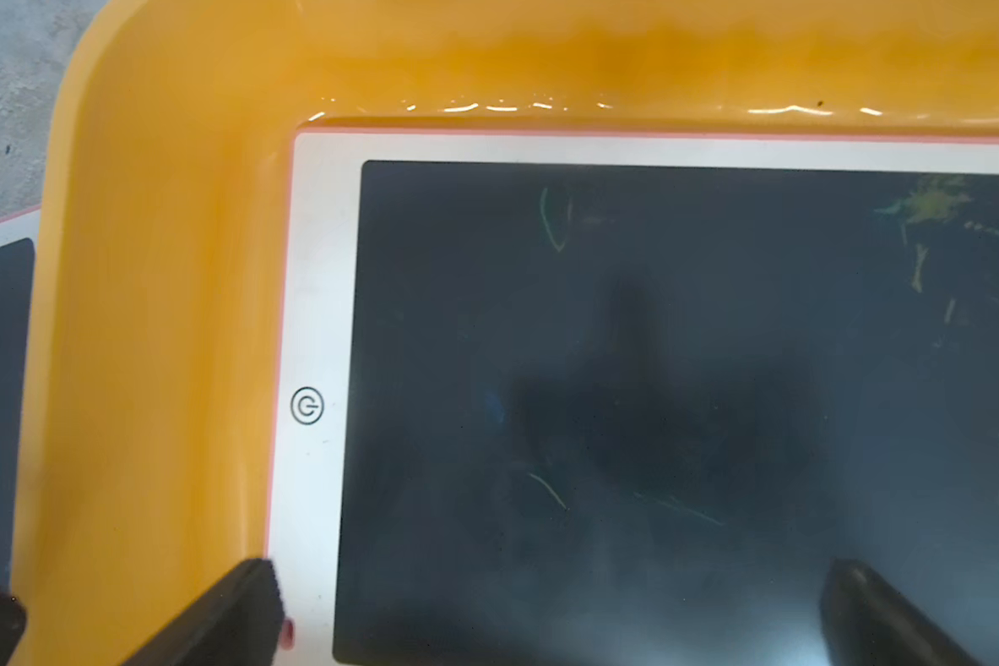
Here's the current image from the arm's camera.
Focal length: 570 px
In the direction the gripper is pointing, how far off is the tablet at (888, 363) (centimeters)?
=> 8.0 cm from the fingertips.
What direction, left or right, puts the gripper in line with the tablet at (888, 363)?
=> Should be right.
